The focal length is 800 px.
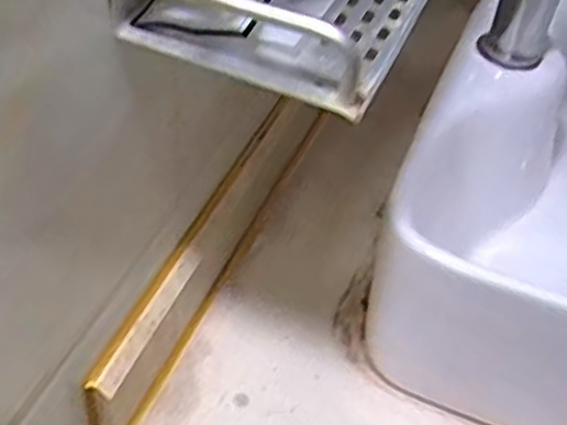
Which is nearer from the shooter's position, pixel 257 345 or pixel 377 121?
pixel 257 345

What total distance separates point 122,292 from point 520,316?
0.749 feet

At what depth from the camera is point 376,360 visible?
1.786 feet

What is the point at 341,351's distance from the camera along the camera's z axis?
0.56 meters

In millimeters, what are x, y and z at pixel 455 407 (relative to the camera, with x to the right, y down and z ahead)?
(111, 126, 526)

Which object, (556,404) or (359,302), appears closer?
(556,404)

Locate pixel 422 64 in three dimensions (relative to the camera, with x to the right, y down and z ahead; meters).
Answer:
(0.141, -0.151, 0.811)

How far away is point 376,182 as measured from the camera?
2.283 ft

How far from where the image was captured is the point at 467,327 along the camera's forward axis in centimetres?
47.5

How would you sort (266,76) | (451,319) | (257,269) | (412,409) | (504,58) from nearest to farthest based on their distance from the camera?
(266,76), (451,319), (412,409), (504,58), (257,269)

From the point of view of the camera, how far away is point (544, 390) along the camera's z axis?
1.567ft

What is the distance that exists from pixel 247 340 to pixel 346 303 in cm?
7.8

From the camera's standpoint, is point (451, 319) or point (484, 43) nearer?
point (451, 319)

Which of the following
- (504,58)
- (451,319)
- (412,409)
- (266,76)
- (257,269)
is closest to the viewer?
(266,76)

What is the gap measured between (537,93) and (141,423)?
1.223 ft

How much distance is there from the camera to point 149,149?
43.9 centimetres

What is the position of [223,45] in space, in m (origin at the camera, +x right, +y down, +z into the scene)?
(-0.027, -0.075, 0.359)

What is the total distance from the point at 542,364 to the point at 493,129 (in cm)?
21.6

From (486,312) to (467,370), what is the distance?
0.199 feet

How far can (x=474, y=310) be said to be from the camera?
1.513ft

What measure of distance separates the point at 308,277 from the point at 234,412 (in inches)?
7.33

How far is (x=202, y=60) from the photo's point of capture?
0.35 metres

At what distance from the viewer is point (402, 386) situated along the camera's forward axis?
53.8cm
